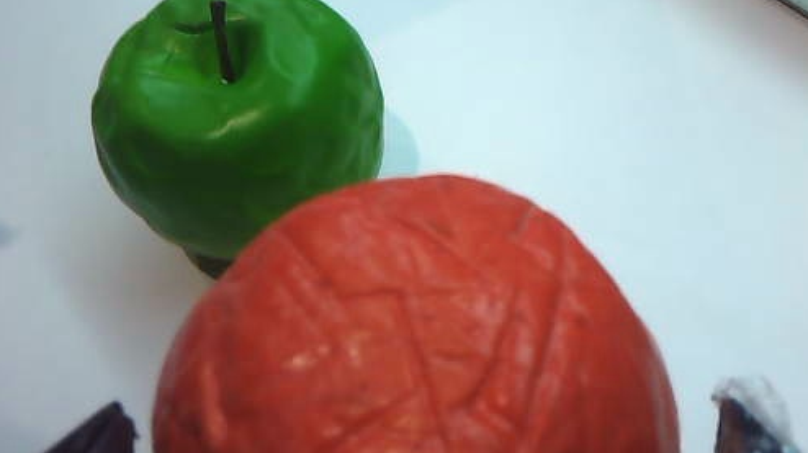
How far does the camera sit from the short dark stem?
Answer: 0.196 meters
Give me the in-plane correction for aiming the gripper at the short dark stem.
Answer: 0.067 meters left, then 0.005 meters up
